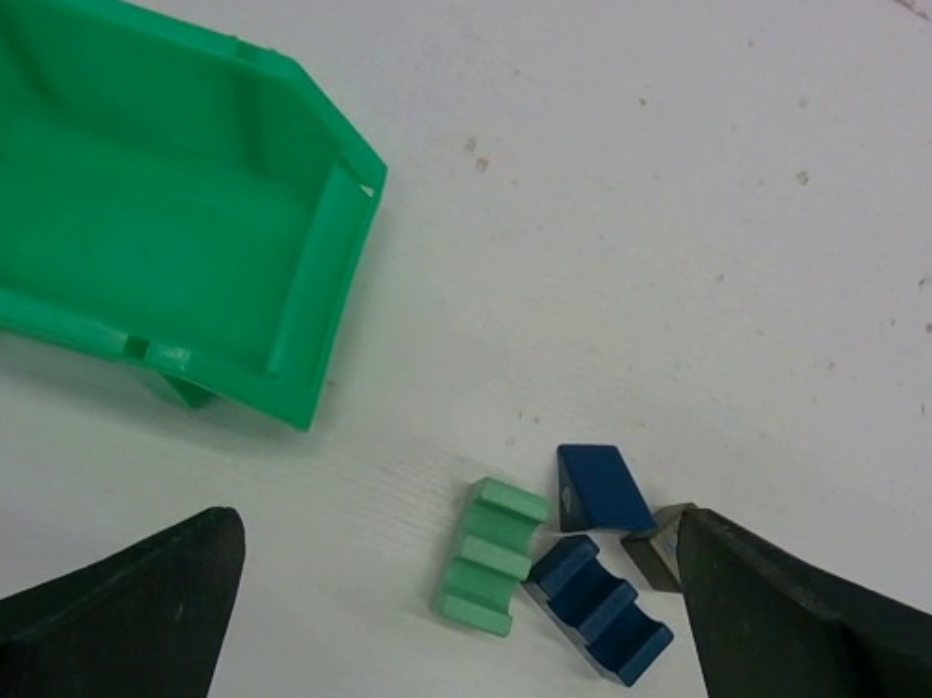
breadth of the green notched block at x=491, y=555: 3.0 centimeters
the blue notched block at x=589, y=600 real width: 3.0 centimeters
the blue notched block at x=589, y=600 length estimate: 6.2 centimeters
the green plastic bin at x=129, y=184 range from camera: 31.3 centimeters
